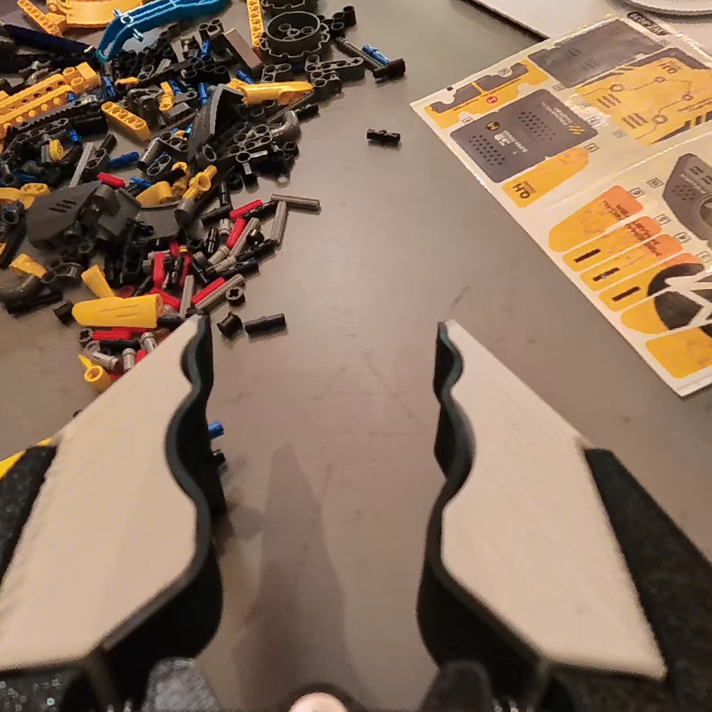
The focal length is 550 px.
> How far back from the lens is the point at 217,150? Answer in inches. Roughly is fine. Spell it out.
Eleven inches
> Depth estimate for the sticker sheet at 636,202, please. Answer in inches. Roughly is fine. Spell it out.
Nine inches
> I need to know: is the point at 289,187 nearer the camera than the point at 201,601 is?
No
> Is the separation between the point at 350,241 and the camera under 20 inches?
Yes
> Can you tell how far the point at 662,107 is from the camera? Answer in inches. Roughly is fine. Spell it out.
Ten inches
> How much distance separates the camera from the point at 333,467? Answer in inches. Roughly is fine. Spell it out.
Seven inches
> i need the depth for the point at 662,64
Answer in inches. Roughly is fine. Spell it out.
Eleven inches
